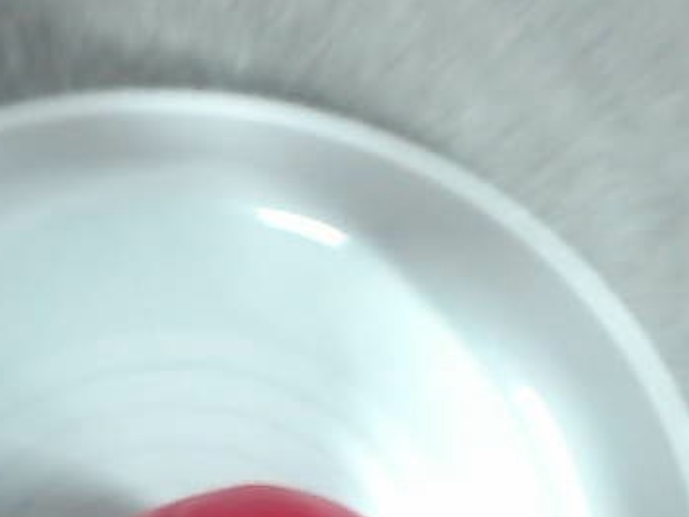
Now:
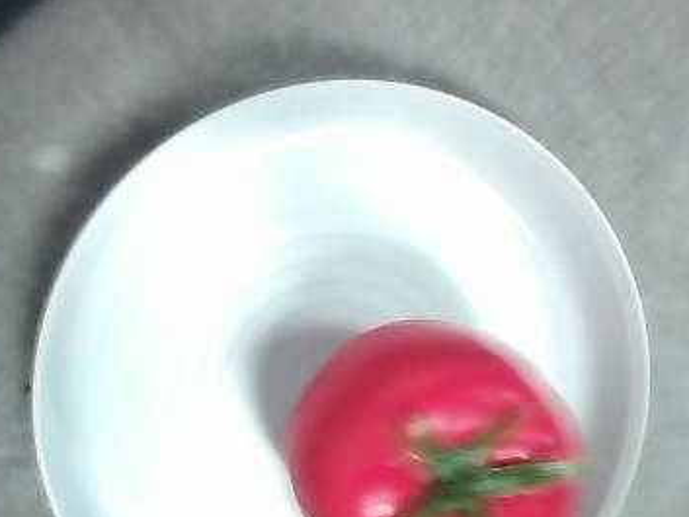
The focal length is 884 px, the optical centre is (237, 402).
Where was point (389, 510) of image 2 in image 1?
out of view
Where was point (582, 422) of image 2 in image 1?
out of view
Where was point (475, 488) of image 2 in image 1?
out of view
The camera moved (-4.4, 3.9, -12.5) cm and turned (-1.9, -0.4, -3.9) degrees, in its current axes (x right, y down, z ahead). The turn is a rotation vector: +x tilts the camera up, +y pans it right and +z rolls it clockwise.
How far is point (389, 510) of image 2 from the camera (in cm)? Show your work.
Same point in image 1: out of view, so can't triangulate
Estimated depth ≈ 22.9 cm
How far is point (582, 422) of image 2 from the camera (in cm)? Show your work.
Same point in image 1: out of view, so can't triangulate
Estimated depth ≈ 28.7 cm
